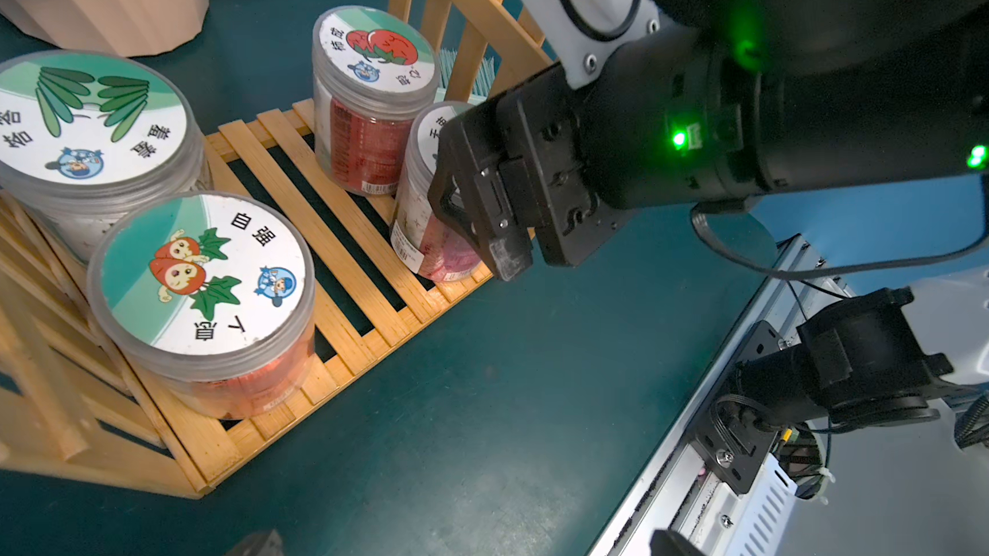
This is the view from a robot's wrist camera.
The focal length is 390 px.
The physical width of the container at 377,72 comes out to 7.8 cm.
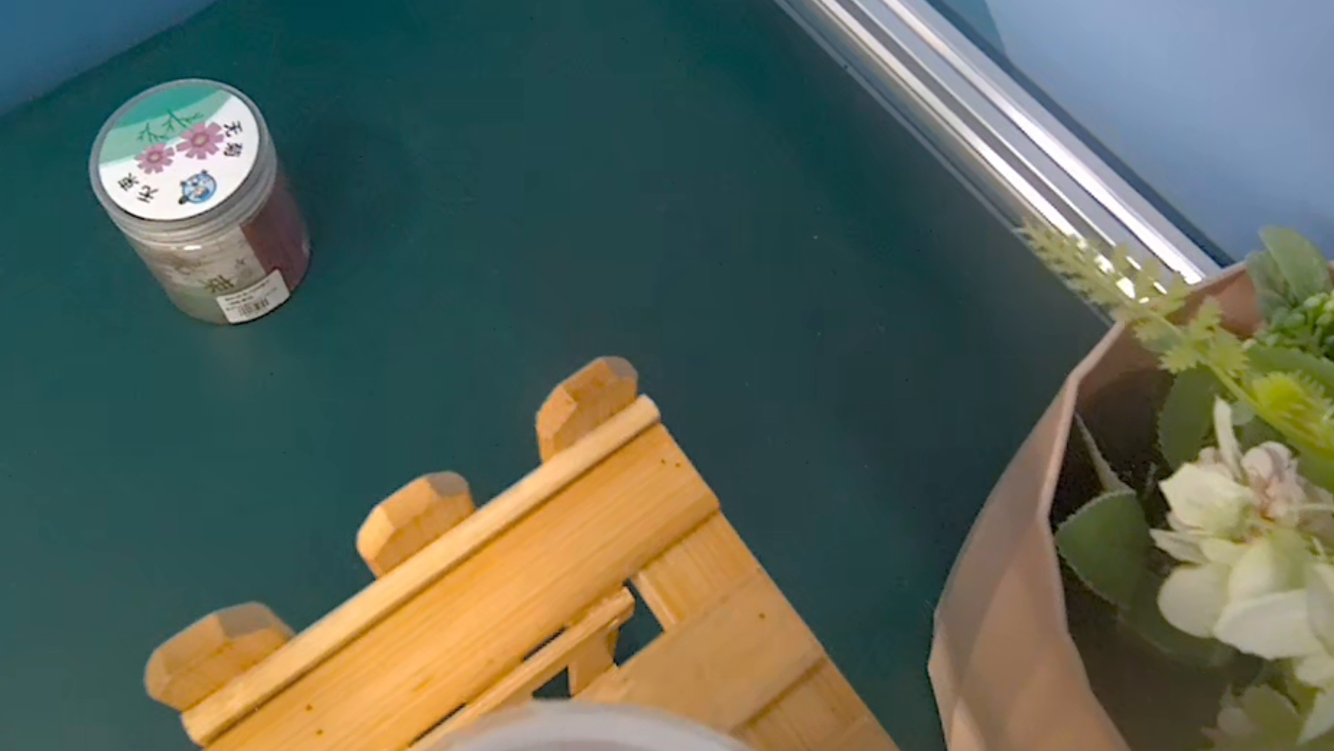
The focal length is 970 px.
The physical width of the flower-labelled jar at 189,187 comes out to 7.6 cm.
